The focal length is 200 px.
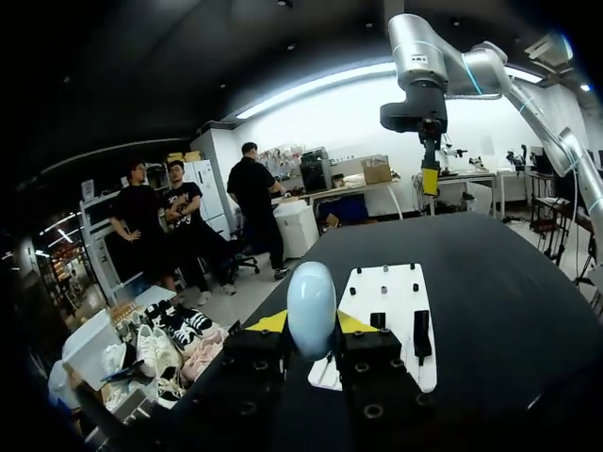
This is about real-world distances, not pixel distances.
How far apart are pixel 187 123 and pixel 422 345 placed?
14.382 ft

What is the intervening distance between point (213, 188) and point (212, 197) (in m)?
0.177

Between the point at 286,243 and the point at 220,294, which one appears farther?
the point at 286,243

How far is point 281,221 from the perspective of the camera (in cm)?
244.3

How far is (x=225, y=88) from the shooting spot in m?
2.716

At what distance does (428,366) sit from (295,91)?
133.80 inches

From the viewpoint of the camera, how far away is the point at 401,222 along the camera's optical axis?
27.88 inches

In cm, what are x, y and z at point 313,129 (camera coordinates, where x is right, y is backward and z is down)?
(-3.4, -306.7, -185.2)

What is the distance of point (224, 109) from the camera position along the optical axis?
293.2cm

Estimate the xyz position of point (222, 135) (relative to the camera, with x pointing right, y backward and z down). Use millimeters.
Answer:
(-1876, -3342, -2074)

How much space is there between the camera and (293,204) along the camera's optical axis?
8.035 feet

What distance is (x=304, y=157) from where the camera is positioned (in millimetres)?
2884

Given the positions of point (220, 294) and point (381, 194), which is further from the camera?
point (381, 194)

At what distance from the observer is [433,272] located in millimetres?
363

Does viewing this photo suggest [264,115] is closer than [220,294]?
No

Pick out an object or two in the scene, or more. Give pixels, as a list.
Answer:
- case [311, 307]

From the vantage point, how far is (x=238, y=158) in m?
3.734

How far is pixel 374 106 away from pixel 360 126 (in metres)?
0.431
